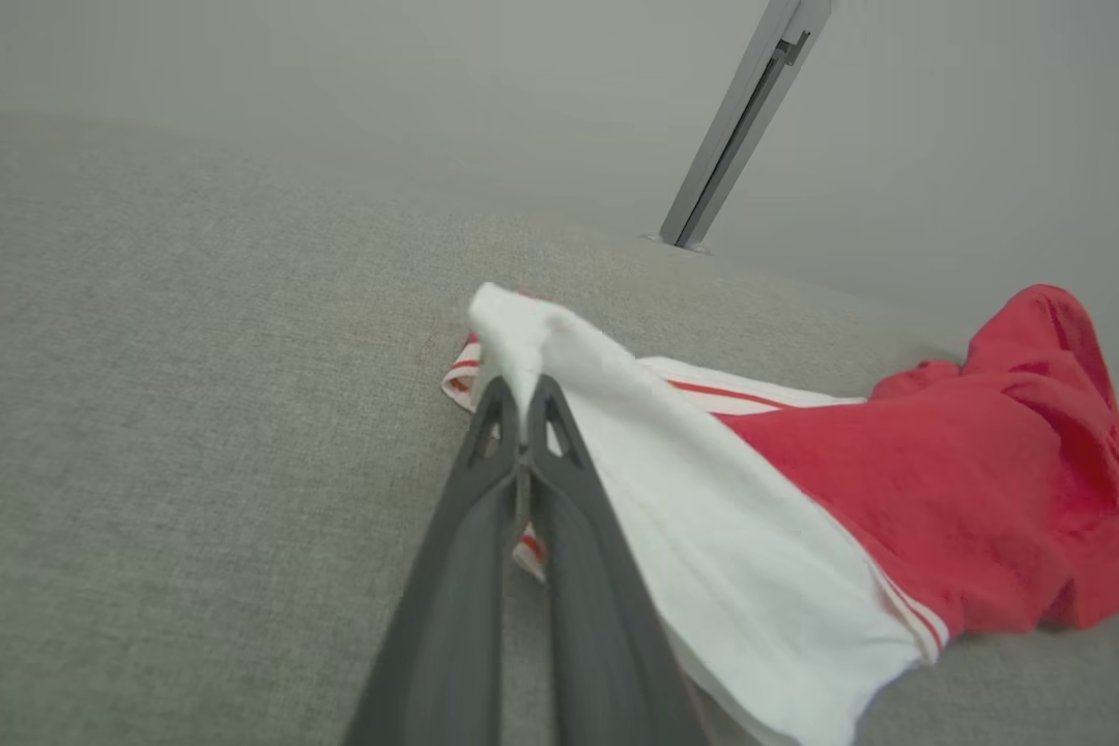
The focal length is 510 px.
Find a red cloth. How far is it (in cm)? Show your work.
Location: (979, 475)
Opposite edges: (923, 362), (1033, 625)
Apparent size = √((1033 − 923)² + (625 − 362)²) = 285 px
Physical size ≈ 10.7 cm
Depth = focal length × physical size / apparent size = 510 × 10.7 / 285 = 19.1 cm
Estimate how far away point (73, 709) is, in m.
0.109
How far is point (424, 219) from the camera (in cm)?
31.0
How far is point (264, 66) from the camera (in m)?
0.565
